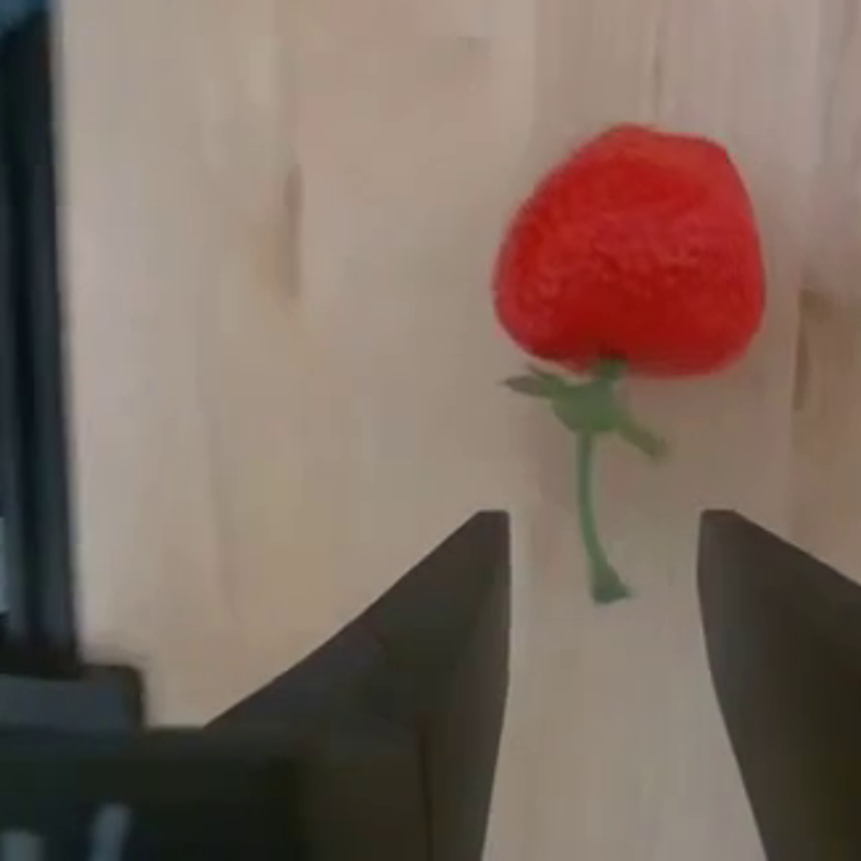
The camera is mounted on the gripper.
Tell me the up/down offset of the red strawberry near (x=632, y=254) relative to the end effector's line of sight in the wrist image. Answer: 3.1 centimeters up.
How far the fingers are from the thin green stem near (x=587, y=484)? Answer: Around 4.5 centimeters.
